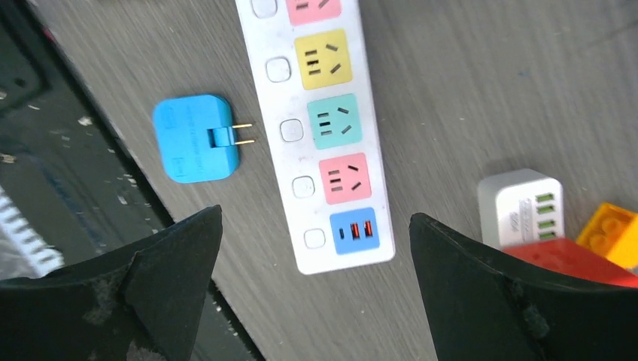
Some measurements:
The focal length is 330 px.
Need to know: does aligning with the blue plug at pixel (198, 143) require a leftward move of the jaws?
(A) Yes
(B) No
(A) Yes
am I lined up on the white USB strip at pixel (302, 33) to within 1.3cm
(A) Yes
(B) No
(B) No
Given the gripper's current pointing direction, how far ahead of the fingertips is the blue plug at pixel (198, 143)?
(A) 9.7cm
(B) 13.6cm
(C) 6.9cm
(D) 4.9cm
(A) 9.7cm
How far to go forward till I'm level with the white USB strip at pixel (302, 33)?
(A) 24.6cm
(B) 12.9cm
(C) 90.3cm
(D) 47.2cm
(B) 12.9cm
